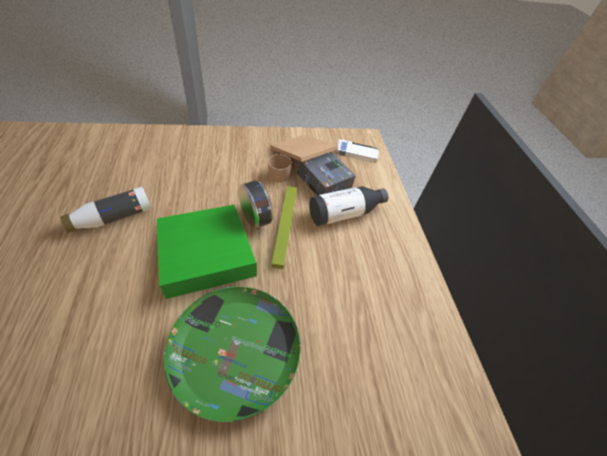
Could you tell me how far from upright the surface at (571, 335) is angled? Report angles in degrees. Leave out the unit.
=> 0
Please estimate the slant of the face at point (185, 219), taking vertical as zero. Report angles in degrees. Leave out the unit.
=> 76
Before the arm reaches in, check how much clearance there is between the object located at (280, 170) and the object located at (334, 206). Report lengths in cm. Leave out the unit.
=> 9
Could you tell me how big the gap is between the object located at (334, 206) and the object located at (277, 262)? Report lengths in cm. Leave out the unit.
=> 3
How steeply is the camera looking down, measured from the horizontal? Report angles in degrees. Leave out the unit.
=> 50
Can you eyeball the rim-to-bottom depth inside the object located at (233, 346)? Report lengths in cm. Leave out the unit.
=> 2
